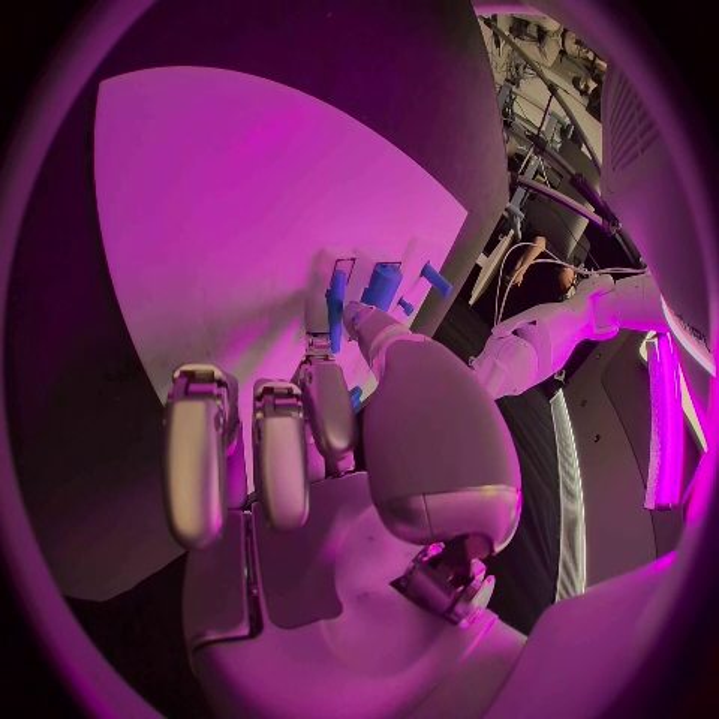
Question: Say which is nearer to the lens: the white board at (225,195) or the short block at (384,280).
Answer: That would be the white board.

